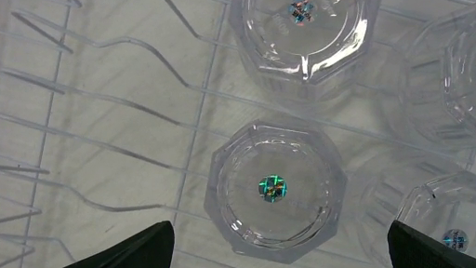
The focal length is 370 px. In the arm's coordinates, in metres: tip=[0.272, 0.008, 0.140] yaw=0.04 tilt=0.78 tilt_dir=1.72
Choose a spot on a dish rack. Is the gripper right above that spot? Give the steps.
Dish rack: at (113, 85)
Where the gripper would land: (283, 213)
Error right in the image ≈ -0.141 m
Error up in the image ≈ 0.078 m
Image right, in the arm's axes = (cos(yaw), sin(yaw)) = (cos(0.04), sin(0.04)) = (0.999, 0.040)
Image up, in the arm's axes = (-sin(yaw), cos(yaw)) = (-0.040, 0.999)
Move = error right × image right + error up × image up = -0.141 × (0.999, 0.040) + 0.078 × (-0.040, 0.999) = (-0.144, 0.072) m
Target = tip + move = (0.272, 0.008) + (-0.144, 0.072) = (0.128, 0.080) m
Distance to move = √((-0.144)² + 0.072²) = 0.161 m
Lined up (within 0.02 m)? 0.161 ≥ 0.02, so no
